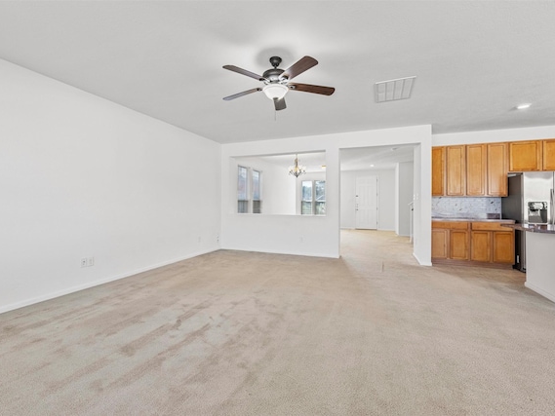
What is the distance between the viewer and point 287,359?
193cm

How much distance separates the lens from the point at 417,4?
1927 millimetres

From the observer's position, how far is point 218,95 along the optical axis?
3.54m

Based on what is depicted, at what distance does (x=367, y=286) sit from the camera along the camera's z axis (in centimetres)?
365

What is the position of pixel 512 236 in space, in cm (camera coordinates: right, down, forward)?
(413, 50, 475)

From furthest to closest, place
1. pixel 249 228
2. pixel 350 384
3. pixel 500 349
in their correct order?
pixel 249 228 → pixel 500 349 → pixel 350 384

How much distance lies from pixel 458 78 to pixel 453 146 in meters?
2.54

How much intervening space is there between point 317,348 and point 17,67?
417 cm

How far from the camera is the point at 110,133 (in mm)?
3724

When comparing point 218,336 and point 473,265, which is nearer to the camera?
point 218,336

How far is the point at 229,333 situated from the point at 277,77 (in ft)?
8.01

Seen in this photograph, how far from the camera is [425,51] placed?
2519mm

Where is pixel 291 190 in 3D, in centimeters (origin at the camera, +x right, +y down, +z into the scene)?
(58, -79, 1175)

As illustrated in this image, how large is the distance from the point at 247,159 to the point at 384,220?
6413 millimetres

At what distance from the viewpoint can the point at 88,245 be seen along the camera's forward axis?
3420mm

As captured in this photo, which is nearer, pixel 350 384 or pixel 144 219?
pixel 350 384

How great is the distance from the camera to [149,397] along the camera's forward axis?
152 centimetres

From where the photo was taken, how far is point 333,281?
389 cm

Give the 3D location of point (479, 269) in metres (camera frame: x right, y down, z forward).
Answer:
(3.58, 1.10, 4.78)

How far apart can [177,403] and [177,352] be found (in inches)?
21.7

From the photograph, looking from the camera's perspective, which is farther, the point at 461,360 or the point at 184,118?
the point at 184,118

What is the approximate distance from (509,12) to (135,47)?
3120mm

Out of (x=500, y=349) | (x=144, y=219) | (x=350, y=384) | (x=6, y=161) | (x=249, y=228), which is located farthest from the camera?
(x=249, y=228)
